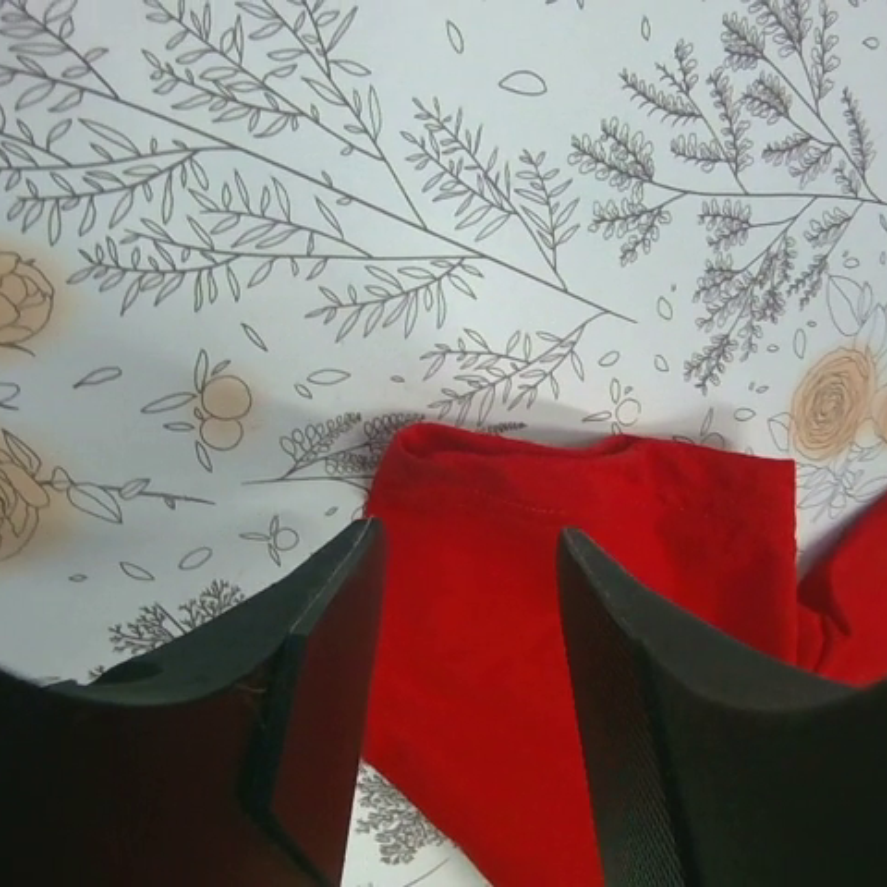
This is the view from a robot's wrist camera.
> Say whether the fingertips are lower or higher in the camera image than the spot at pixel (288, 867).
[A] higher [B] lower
[A]
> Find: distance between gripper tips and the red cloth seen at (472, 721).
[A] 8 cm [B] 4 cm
[A]
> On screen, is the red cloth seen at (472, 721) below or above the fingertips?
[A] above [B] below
[B]
